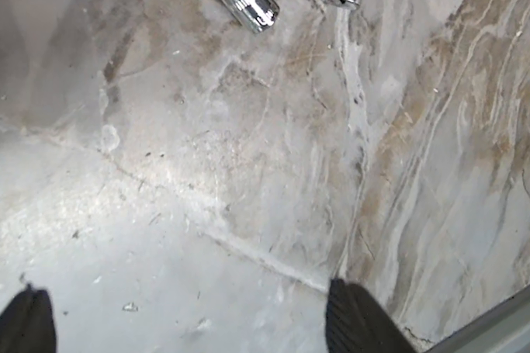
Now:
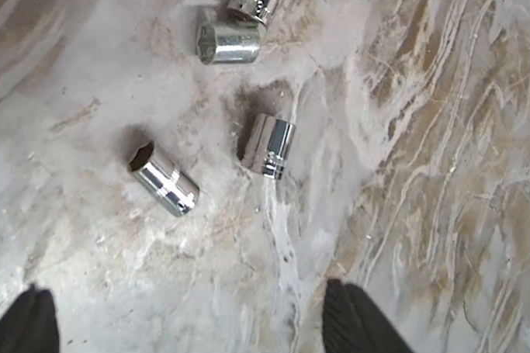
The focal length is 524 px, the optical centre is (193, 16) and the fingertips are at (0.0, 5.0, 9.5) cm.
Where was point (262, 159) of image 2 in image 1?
out of view
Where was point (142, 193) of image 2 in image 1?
[219, 12]
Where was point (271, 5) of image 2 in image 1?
out of view
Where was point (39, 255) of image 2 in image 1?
[119, 61]
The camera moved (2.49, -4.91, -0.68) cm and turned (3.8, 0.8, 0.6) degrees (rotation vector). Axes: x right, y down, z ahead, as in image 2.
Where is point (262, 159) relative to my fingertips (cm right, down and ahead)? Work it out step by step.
Match in image 1: out of view, so can't triangulate
Depth: about 19.6 cm
Right of the camera: about 2.6 cm
Down from the camera: about 5.0 cm
From the fingertips = (right, down, depth) - fingertips = (2.6, 5.0, 19.6) - (0.0, 5.0, 9.5) = (2.6, 0.0, 10.1) cm
Between the fingers? no
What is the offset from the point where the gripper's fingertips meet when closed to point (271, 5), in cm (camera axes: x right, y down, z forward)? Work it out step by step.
Match in image 1: out of view, so can't triangulate
Depth: about 19.4 cm
Right of the camera = (x - centre x) * depth / focal length = (271 - 193) * 19.4 / 524 = 2.9 cm
Down from the camera = (y - centre y) * depth / focal length = (5 - 16) * 19.4 / 524 = -0.4 cm
From the fingertips = (right, down, depth) - fingertips = (2.9, -0.4, 19.4) - (0.0, 5.0, 9.5) = (2.9, -5.4, 9.9) cm
Between the fingers? no
